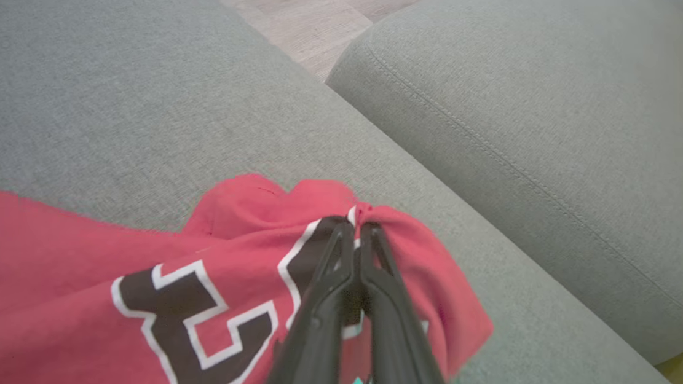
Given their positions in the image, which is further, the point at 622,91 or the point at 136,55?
the point at 622,91

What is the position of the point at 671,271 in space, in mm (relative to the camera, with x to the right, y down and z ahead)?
(343, 82, 283)

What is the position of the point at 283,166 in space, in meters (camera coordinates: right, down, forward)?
(-0.039, -0.017, 0.204)

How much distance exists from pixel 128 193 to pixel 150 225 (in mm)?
25

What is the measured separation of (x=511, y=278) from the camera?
0.203m

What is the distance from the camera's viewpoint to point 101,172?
174 millimetres

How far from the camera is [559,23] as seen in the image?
468 mm

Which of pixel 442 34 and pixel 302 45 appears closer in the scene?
pixel 442 34

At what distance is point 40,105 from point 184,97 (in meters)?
0.085

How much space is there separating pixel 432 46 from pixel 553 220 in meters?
0.249

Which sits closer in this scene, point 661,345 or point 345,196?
point 345,196

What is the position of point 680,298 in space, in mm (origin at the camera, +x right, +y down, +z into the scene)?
(355, 111, 281)

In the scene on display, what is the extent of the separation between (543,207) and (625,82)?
0.909ft

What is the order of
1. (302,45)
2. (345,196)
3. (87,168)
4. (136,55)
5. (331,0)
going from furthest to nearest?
(331,0)
(302,45)
(136,55)
(87,168)
(345,196)

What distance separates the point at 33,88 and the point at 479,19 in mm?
490

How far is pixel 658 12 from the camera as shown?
68.7 cm

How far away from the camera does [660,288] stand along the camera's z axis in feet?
0.928

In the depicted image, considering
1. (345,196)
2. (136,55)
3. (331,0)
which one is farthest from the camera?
(331,0)

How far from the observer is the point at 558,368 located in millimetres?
168

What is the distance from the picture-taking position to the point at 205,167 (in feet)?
0.624

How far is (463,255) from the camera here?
19.9 centimetres

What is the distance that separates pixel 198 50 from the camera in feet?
0.843

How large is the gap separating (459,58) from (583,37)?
0.843 ft
